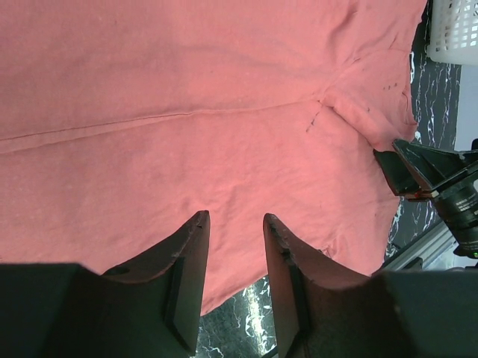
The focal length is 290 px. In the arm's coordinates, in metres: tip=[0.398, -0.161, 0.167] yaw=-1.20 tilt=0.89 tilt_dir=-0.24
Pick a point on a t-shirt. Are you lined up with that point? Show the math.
T-shirt: at (151, 112)
Going straight down, the gripper lands at: (144, 179)
Error right in the picture ≈ 0.007 m
Error up in the picture ≈ 0.060 m
Picture right, in the arm's axes = (cos(yaw), sin(yaw)) = (cos(-1.20), sin(-1.20)) = (0.362, -0.932)
Picture up, in the arm's axes = (-sin(yaw), cos(yaw)) = (0.932, 0.362)
Move = error right * picture right + error up * picture up = 0.007 * (0.362, -0.932) + 0.060 * (0.932, 0.362) = (0.058, 0.015) m
New position = tip + move = (0.398, -0.161) + (0.058, 0.015) = (0.456, -0.146) m
Length of the move = sqrt(0.058^2 + 0.015^2) = 0.060 m
Lined up (within 0.02 m)? 0.060 >= 0.02, so no
